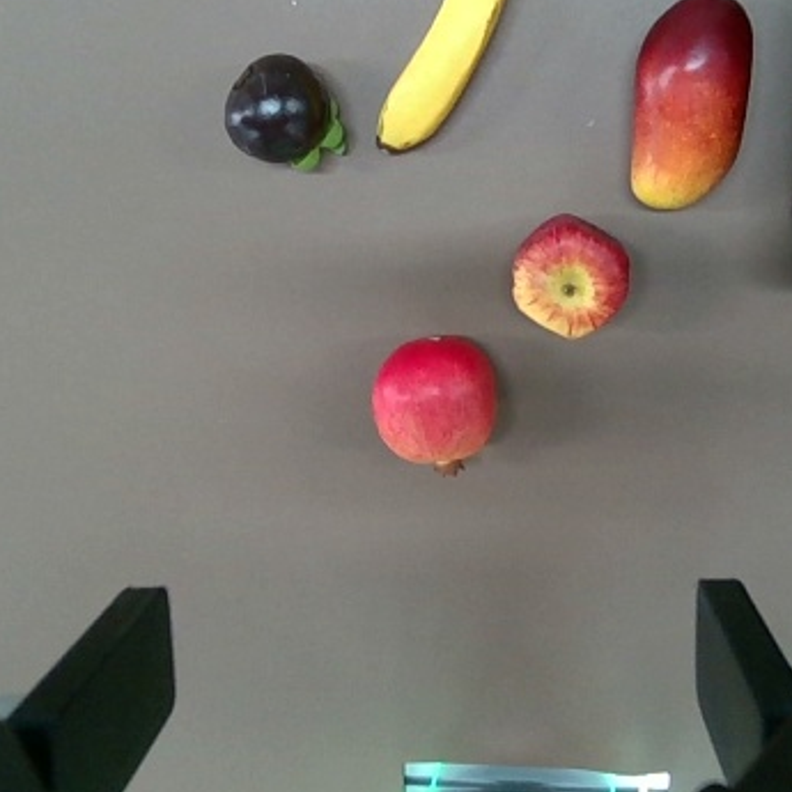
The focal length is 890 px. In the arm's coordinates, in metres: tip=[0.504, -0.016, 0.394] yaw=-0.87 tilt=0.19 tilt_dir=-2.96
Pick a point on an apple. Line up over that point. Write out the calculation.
Apple: at (570, 276)
Going straight down, the gripper lands at: (540, 203)
Error right in the image ~ 0.020 m
Error up in the image ~ -0.032 m
Image right, in the arm's axes = (cos(yaw), sin(yaw)) = (cos(-0.87), sin(-0.87)) = (0.645, -0.764)
Image up, in the arm's axes = (-sin(yaw), cos(yaw)) = (0.764, 0.645)
Move = error right * image right + error up * image up = 0.020 * (0.645, -0.764) + (-0.032) * (0.764, 0.645) = (-0.012, -0.036) m
New position = tip + move = (0.504, -0.016) + (-0.012, -0.036) = (0.492, -0.052) m
Length of the move = sqrt((-0.012)**2 + (-0.036)**2) = 0.038 m
Already lined up (within 0.02 m)? 0.038 >= 0.02, so no
